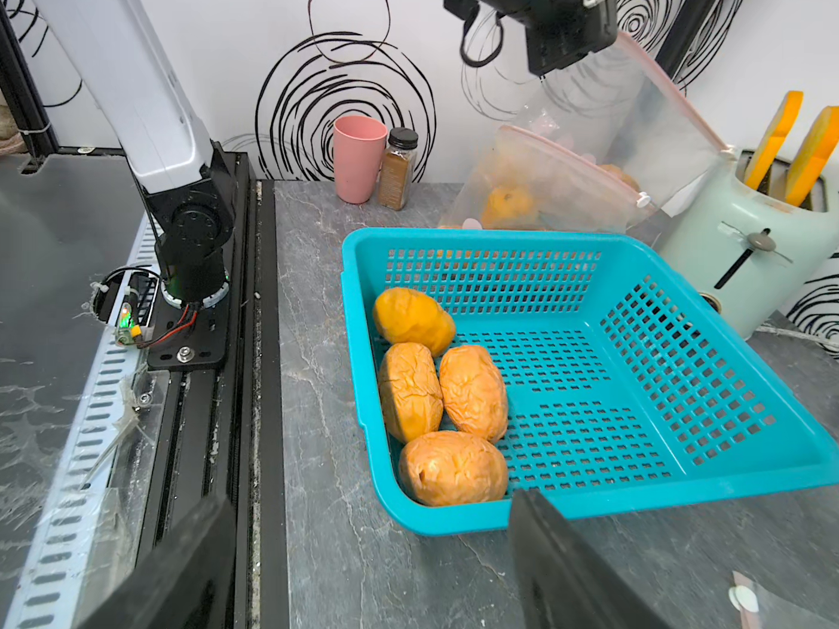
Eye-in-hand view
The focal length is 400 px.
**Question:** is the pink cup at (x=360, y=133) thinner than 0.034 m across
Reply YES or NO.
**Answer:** NO.

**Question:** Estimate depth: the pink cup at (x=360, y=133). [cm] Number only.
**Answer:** 60.5

